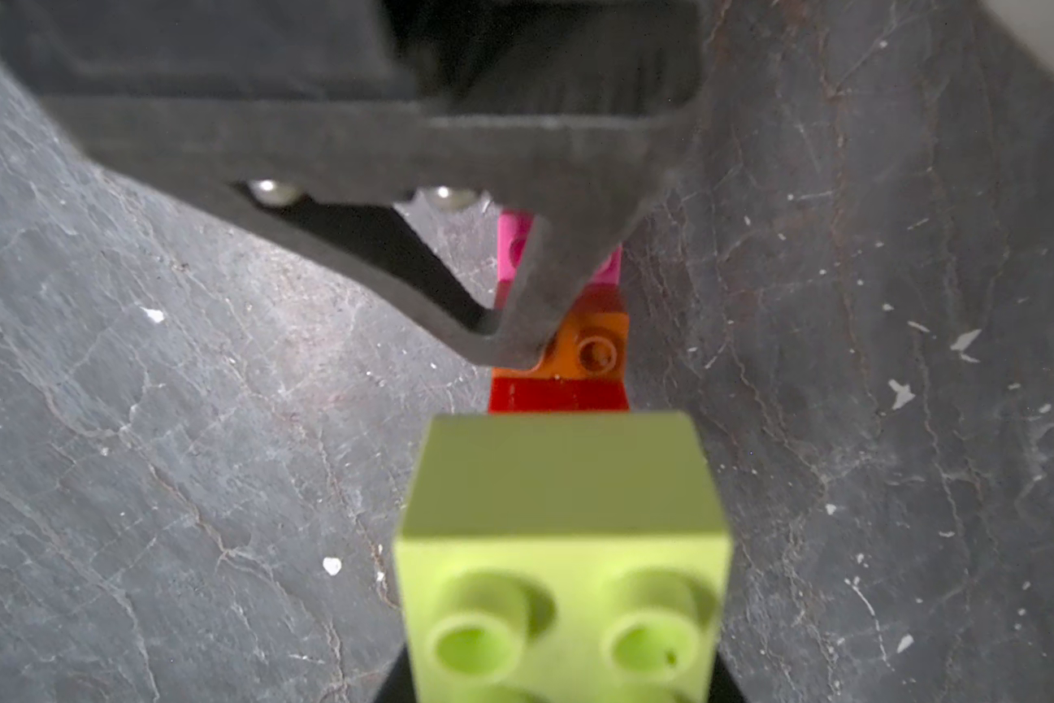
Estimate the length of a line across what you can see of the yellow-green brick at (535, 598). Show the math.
Physical size ~ 3.6 cm
Edge pixels: (402, 601), (723, 596)
Apparent size = sqrt((723 - 402)**2 + (601 - 596)**2) = 321 px
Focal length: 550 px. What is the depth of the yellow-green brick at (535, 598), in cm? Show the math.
Depth = focal length * physical size / apparent size = 550 * 3.6 / 321 = 6.2 cm
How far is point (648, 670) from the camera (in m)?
0.063
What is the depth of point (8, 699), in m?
0.212
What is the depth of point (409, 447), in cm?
17.9
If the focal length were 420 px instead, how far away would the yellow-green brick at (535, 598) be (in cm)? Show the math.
Depth = focal length * physical size / apparent size = 420 * 3.6 / 321 = 4.7 cm
